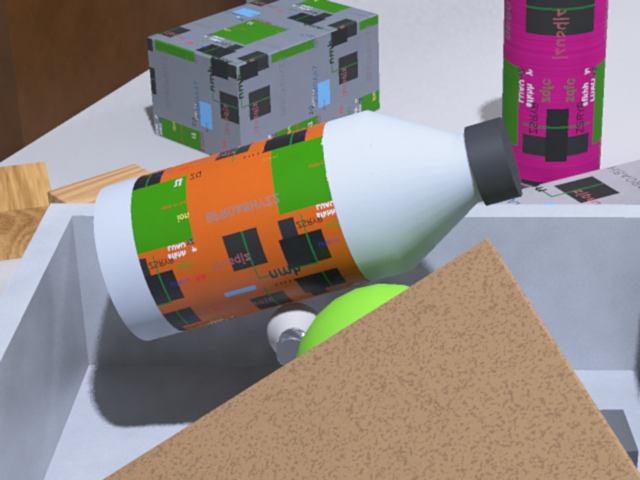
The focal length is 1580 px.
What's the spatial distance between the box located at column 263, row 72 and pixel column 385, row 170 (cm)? 32.4
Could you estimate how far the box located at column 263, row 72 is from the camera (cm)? 86.8
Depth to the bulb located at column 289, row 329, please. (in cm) 57.8
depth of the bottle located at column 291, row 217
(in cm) 56.0
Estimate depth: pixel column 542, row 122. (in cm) 81.5
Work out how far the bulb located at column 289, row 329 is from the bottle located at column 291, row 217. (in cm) 4.5
